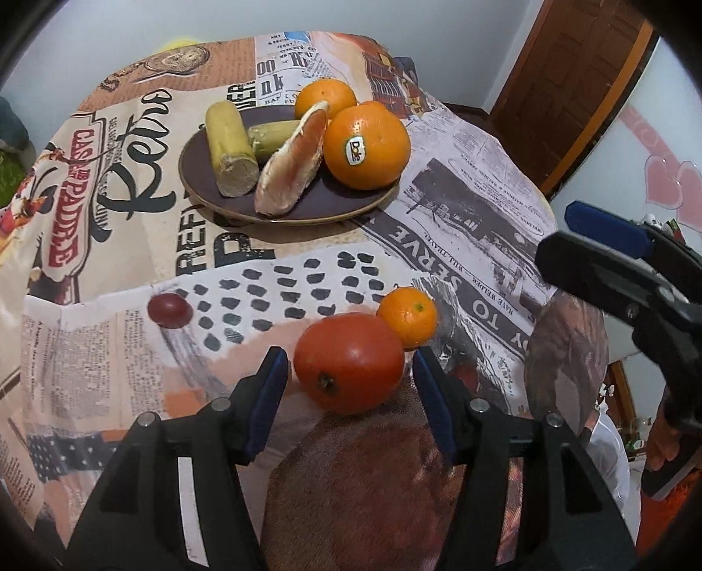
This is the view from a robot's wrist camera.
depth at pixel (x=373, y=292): 16.5cm
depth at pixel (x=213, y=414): 6.6cm
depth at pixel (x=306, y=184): 18.7cm
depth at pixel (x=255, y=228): 17.7cm
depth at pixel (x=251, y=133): 17.9cm
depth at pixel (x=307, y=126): 16.6cm
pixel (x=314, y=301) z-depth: 15.8cm
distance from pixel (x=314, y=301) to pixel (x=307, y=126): 12.2cm
